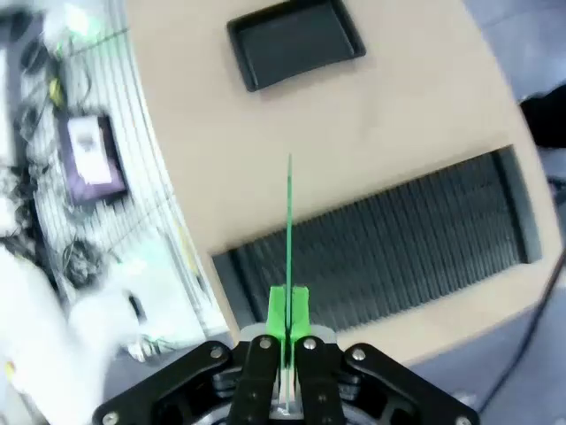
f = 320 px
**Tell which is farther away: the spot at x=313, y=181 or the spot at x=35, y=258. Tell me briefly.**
The spot at x=35, y=258 sits farther back.

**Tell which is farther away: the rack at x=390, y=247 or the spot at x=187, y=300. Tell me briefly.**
The spot at x=187, y=300 sits farther back.

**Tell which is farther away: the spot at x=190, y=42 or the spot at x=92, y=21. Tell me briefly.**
The spot at x=92, y=21 sits farther back.

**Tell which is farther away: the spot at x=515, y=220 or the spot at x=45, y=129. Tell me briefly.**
The spot at x=45, y=129 sits farther back.

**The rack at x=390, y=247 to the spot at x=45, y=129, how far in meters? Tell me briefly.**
I get 0.947 meters.

